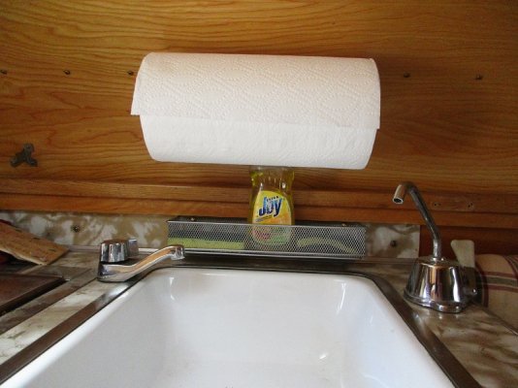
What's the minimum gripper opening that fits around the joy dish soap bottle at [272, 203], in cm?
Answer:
5.4 cm
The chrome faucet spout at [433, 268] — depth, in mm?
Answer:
404 mm
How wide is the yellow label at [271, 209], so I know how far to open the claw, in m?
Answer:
0.051 m
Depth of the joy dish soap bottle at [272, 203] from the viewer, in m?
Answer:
0.501 m
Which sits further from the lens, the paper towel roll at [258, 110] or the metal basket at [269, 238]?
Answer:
The metal basket
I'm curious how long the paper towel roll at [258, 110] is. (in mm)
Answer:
276 mm
